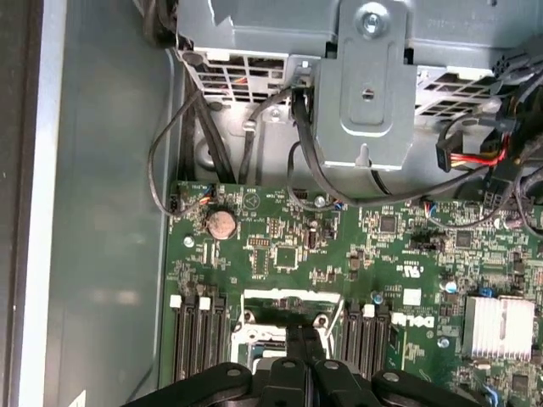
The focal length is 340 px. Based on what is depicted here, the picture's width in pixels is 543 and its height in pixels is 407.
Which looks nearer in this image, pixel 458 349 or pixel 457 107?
pixel 457 107

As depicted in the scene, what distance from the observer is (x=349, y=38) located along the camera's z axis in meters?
0.168

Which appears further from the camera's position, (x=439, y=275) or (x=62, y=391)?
(x=439, y=275)

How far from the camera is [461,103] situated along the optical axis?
224 millimetres

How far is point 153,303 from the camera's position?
0.239 metres

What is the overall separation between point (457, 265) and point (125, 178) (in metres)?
0.241

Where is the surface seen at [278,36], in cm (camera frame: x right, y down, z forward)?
(0.5, -8.8, 16.9)

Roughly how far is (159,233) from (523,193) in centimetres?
27.0

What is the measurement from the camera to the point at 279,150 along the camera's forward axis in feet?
0.871

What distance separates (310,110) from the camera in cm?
18.8

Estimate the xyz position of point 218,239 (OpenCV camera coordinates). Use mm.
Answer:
(-38, 22, 247)

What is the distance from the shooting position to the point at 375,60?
0.168m

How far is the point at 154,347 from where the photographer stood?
9.65 inches

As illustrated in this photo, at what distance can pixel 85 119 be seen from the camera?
136 mm

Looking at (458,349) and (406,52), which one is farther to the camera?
(458,349)

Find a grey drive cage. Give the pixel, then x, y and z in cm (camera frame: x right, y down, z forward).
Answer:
[364, 85], at (4.8, -6.3, 16.8)

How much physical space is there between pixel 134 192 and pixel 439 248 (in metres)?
0.219

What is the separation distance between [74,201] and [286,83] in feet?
0.458
